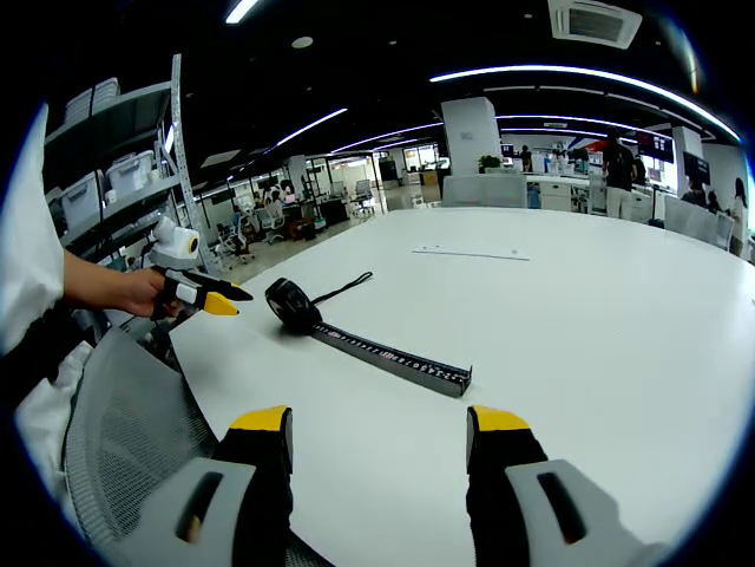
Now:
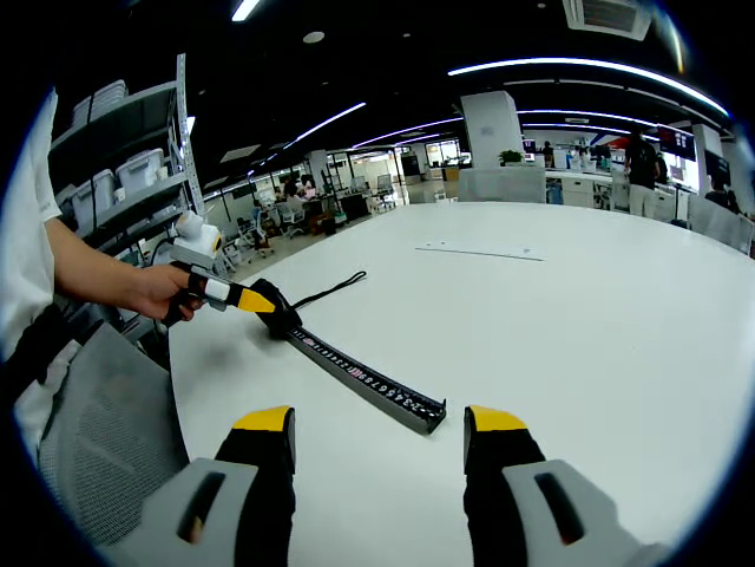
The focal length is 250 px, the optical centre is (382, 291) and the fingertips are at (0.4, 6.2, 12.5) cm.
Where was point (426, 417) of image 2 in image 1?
[458, 382]
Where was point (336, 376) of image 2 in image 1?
[368, 361]
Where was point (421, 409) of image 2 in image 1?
[452, 377]
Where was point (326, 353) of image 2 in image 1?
[354, 343]
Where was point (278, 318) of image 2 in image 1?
[302, 314]
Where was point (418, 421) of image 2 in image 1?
[450, 386]
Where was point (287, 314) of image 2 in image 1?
[309, 311]
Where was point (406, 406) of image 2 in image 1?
[439, 376]
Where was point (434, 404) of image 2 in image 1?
[462, 372]
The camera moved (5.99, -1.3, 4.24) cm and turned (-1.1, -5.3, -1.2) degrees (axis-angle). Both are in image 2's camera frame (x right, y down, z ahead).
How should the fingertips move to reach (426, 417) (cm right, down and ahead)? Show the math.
Match in image 1: (458, 382)
Lens distortion: too large to triangulate
Estimated depth ≈ 18.1 cm
Right of the camera ≈ 3.6 cm
Down from the camera ≈ 10.1 cm
From the fingertips = (right, down, depth) - fingertips = (3.6, 10.1, 18.1) - (0.4, 6.2, 12.5) = (3.2, 3.9, 5.6) cm
Between the fingers? no
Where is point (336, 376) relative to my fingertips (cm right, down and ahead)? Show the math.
Match in image 1: (368, 361)
Lens distortion: small
With the camera's turn undone = (368, 361) rotated by (1.1, 5.3, 1.2) degrees = (390, 356)
Parallax in x = 390 - 336 = 54 px
Pixels from centre = 390 - 382 = 8 px
Depth = (focal length * move right - pixels from centre * move ahead) / parallax = (250 * 5.99 - 8 * 4.24) / 54 = (1497.5 - 33.92) / 54 = 1463.58 / 54 = 27.1 cm
Right of the camera ≈ -5.2 cm
Down from the camera ≈ 9.7 cm
From the fingertips = (right, down, depth) - fingertips = (-5.2, 9.7, 27.1) - (0.4, 6.2, 12.5) = (-5.6, 3.5, 14.6) cm
Between the fingers? no
